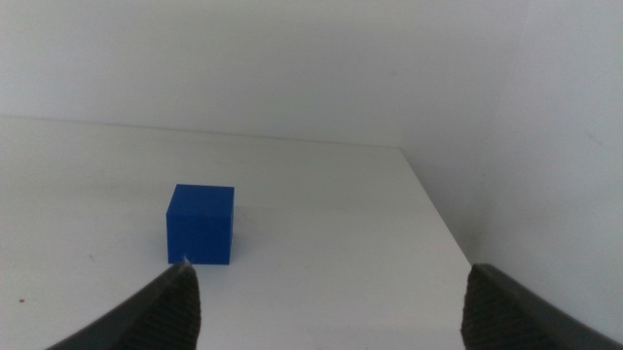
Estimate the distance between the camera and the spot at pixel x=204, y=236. 369 mm.
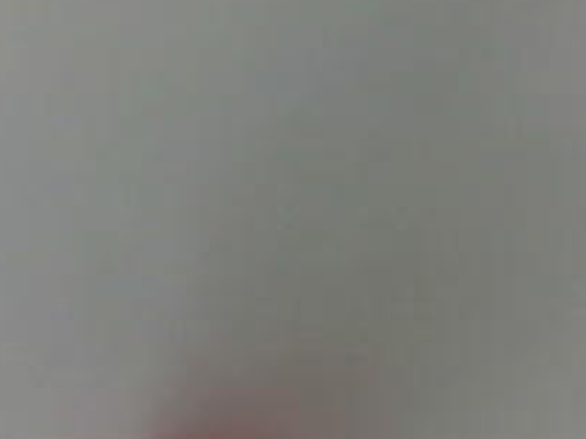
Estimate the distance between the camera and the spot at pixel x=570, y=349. 359 mm.
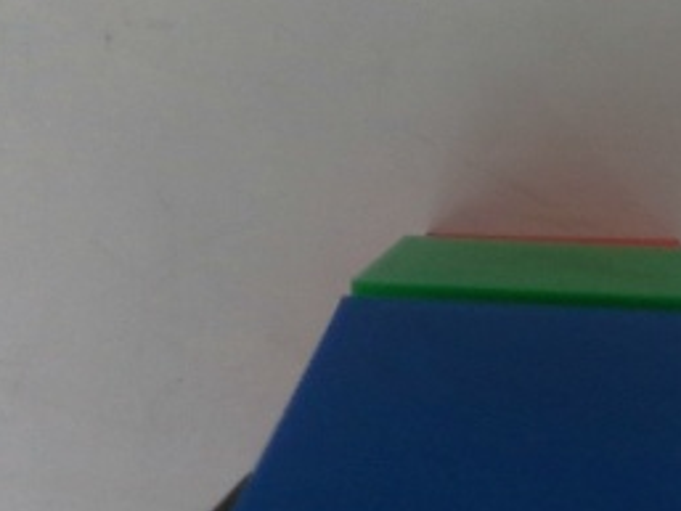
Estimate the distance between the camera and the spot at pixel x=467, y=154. 231 mm.
